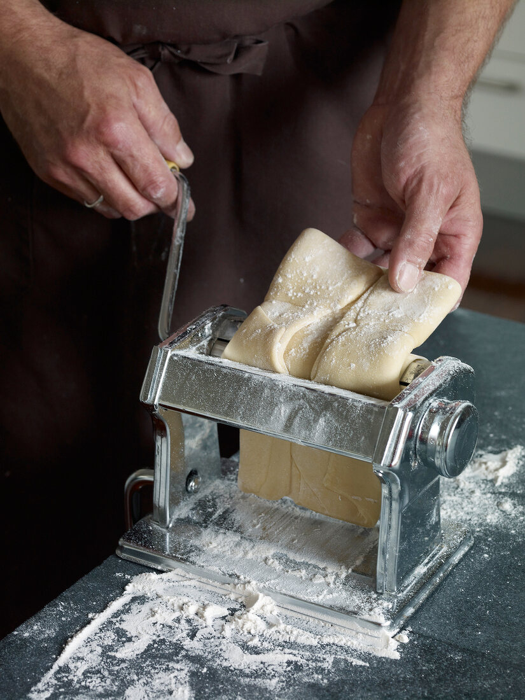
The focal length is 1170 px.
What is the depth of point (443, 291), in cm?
67.8
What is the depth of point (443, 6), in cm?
88.1
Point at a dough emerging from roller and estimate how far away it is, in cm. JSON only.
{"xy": [331, 350], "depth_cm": 66.0}
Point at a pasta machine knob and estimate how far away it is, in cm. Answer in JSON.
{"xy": [448, 436], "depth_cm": 63.2}
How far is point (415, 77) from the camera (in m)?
0.854
